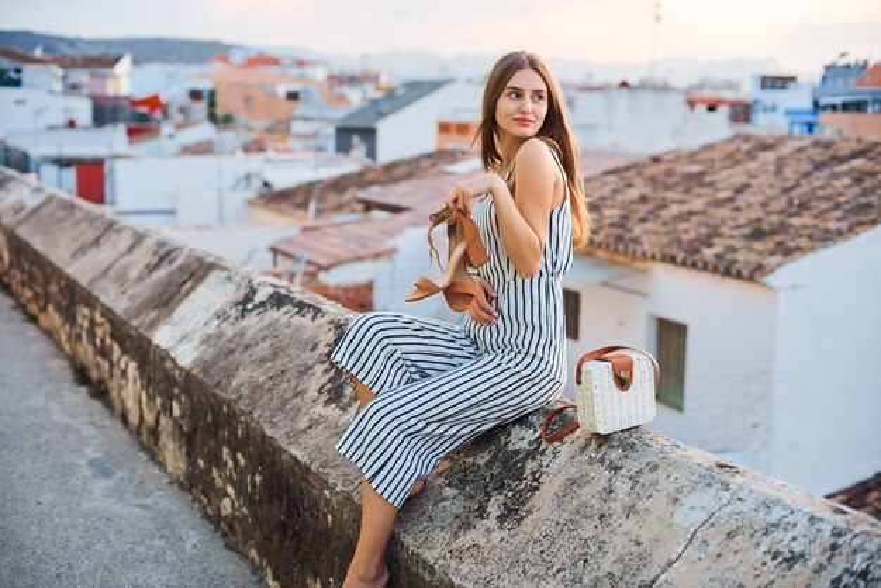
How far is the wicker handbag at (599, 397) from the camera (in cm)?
229.3
